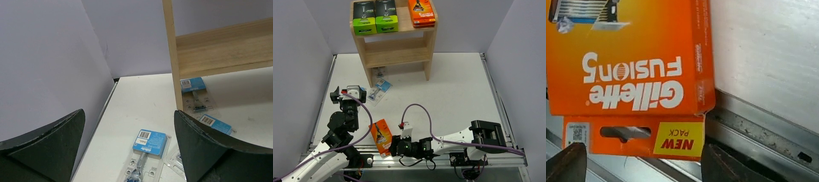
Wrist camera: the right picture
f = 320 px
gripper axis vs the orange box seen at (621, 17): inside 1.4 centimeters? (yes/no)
No
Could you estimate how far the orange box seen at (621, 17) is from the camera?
About 16.8 centimeters from the camera.
